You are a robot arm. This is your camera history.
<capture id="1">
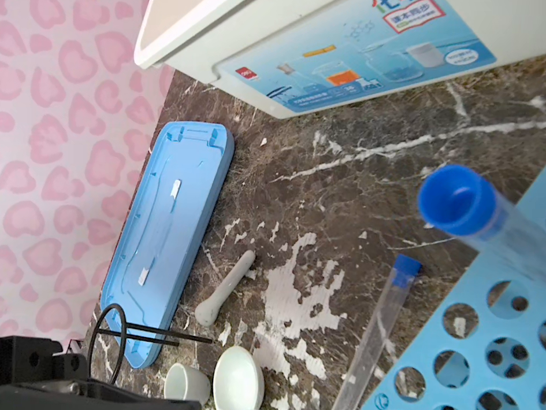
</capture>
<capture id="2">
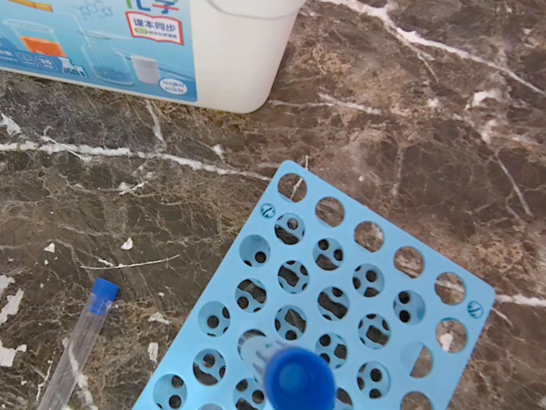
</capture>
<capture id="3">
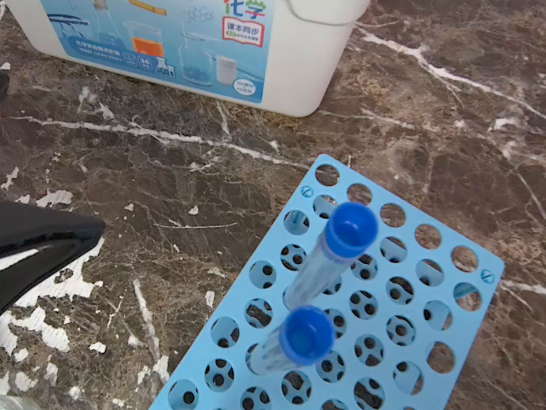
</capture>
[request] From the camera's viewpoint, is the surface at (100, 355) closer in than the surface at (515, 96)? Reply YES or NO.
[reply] YES
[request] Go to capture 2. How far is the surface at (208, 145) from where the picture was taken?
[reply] It's 27.9 cm away.
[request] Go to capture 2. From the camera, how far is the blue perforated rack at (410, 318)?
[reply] Around 20.6 cm.
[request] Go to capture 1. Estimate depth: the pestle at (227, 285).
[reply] Around 41.1 cm.
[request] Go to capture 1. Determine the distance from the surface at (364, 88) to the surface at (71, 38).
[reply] That's roughly 61.3 cm.
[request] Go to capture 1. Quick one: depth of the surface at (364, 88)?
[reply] 33.9 cm, roughly.
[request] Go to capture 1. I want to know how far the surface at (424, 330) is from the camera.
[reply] Somewhere near 21.2 cm.
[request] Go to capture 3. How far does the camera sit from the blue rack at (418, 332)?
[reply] 22.7 cm, roughly.
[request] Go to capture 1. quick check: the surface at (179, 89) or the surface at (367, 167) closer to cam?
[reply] It's the surface at (367, 167).
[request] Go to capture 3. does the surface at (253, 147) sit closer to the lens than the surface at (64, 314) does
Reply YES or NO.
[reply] NO
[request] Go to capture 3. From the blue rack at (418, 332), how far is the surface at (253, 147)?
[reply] Estimated: 18.6 cm.
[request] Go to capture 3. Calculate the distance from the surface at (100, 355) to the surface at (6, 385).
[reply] Around 6.5 cm, point to point.
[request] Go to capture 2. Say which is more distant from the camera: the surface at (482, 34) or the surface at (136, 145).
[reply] Farther: the surface at (482, 34)
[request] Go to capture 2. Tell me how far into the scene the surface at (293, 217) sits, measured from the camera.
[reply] The camera is 21.0 cm from the surface at (293, 217).
